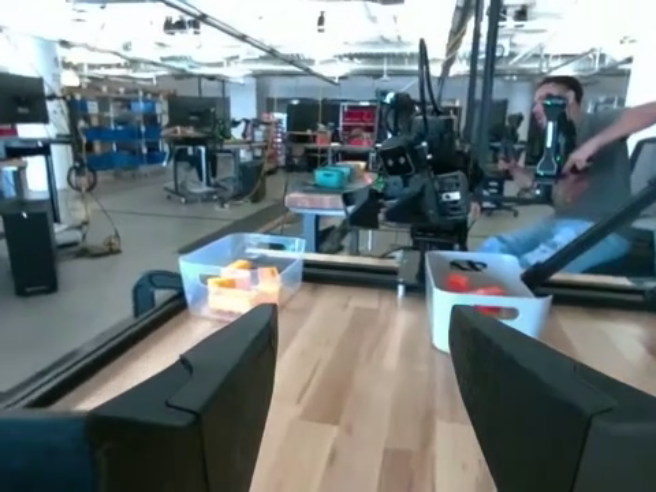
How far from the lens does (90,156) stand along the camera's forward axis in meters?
4.57

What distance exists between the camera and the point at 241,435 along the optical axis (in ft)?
0.25

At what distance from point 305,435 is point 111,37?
17.323 ft

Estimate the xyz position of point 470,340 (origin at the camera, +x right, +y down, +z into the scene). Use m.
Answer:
(0.031, 0.021, 0.095)

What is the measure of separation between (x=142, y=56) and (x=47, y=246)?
2.60 meters

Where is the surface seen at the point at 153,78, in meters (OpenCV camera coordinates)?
(-1.893, -1.820, 4.817)

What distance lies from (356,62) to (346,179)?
293.6cm

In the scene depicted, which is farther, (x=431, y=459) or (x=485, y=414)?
(x=431, y=459)

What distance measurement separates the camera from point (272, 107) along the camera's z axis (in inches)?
186.61

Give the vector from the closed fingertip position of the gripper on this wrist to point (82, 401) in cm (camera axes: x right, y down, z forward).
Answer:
(-24.9, 13.1, 31.7)

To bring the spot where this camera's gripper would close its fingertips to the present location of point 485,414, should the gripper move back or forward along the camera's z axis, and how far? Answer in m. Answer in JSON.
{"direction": "back", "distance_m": 0.020}

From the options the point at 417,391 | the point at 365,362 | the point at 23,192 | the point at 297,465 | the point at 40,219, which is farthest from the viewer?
the point at 23,192

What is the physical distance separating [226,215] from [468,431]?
425.3 cm

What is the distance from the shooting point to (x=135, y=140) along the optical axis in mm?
4874

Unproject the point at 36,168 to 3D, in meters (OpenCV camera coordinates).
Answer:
(-2.509, -0.664, 3.800)

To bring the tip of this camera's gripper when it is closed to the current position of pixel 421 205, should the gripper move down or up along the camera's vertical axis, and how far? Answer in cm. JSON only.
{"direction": "up", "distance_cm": 7.3}

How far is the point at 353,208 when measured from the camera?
602mm

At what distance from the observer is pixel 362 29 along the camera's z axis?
4262 mm

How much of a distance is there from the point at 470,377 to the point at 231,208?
15.475 feet

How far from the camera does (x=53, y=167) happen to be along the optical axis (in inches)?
151.82

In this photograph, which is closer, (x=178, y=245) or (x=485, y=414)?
(x=485, y=414)

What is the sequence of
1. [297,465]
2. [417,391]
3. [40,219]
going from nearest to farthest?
[297,465] → [417,391] → [40,219]

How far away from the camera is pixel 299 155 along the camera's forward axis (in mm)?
4613

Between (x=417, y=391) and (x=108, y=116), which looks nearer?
(x=417, y=391)

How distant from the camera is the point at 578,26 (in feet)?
12.30

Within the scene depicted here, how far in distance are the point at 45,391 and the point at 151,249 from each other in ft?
12.11

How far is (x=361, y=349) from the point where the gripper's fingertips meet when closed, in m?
0.44
